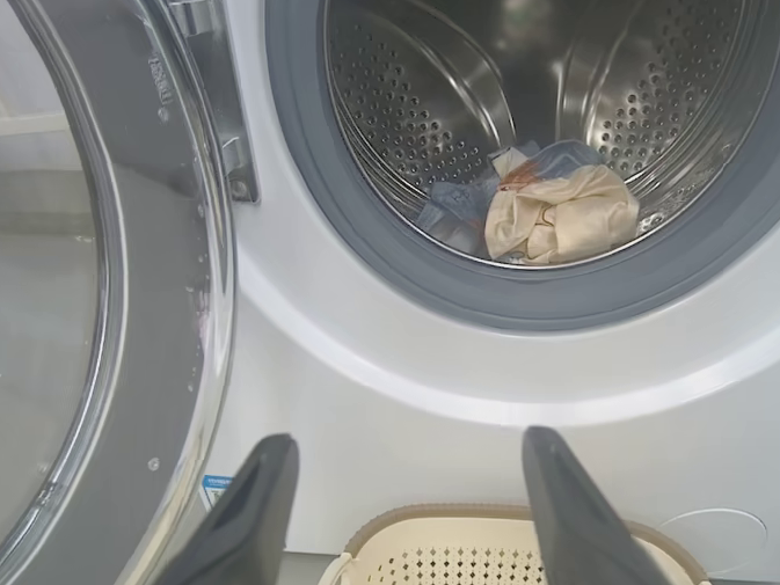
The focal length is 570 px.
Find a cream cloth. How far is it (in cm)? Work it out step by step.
Position in the image: (562, 220)
Endpoints: (485, 230), (638, 203)
Size in the image = sqrt((638 - 485)^2 + (230 - 203)^2) = 155 px
True size: about 11.7 cm
Distance from the camera = focal length * true size / size in the image = 570 * 11.7 / 155 = 43.0 cm
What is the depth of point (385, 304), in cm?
39.7
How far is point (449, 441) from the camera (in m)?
0.45
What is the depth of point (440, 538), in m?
0.48
